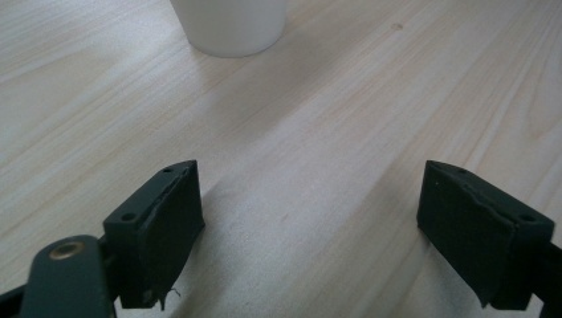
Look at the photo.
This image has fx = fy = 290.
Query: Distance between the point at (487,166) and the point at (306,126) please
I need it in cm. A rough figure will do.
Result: Roughly 7cm.
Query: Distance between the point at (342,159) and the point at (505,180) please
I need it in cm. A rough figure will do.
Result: Roughly 6cm.
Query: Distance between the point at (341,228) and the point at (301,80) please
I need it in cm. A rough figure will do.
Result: Roughly 7cm.
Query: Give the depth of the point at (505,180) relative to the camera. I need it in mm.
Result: 110mm or so.
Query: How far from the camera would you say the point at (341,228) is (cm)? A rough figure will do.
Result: That's 10cm.
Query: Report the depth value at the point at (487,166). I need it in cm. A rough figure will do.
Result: The camera is 11cm from the point at (487,166).
